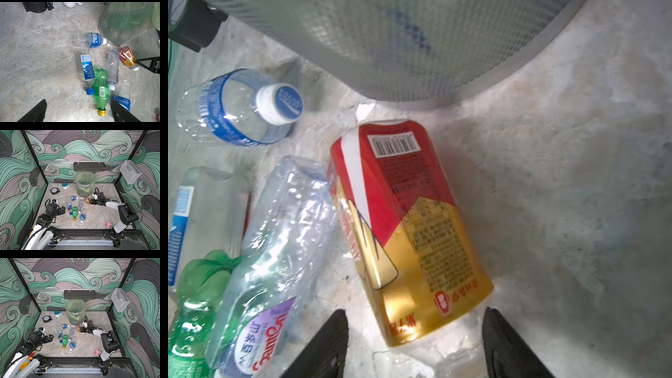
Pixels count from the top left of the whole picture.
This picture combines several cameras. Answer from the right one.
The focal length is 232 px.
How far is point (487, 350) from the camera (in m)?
0.09
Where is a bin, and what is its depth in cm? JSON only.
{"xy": [396, 40], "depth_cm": 9.8}
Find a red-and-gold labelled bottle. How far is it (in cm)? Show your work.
Location: (406, 219)
Opposite edges: (358, 126), (444, 325)
Span in the image = √((444 - 358)² + (325 - 126)²) = 217 px
Real span ≈ 8.6 cm
Distance from the camera = focal length × real span / span in the image = 232 × 8.6 / 217 = 9.2 cm
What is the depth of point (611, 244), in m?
0.11
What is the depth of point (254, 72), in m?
0.20
